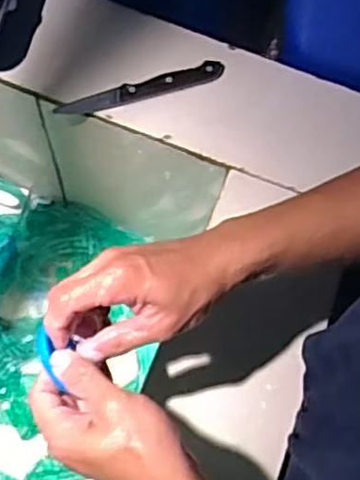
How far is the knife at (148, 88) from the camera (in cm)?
70.2
